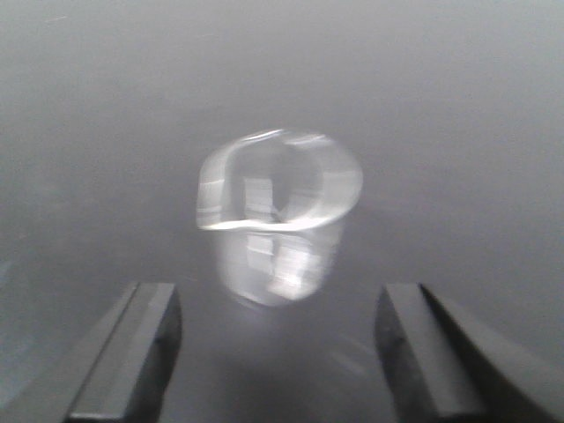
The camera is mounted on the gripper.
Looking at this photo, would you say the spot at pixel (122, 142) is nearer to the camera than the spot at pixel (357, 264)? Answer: No.
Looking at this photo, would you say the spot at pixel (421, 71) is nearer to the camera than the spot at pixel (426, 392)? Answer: No.
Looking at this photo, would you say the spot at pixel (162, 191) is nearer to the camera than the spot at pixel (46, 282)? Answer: No.
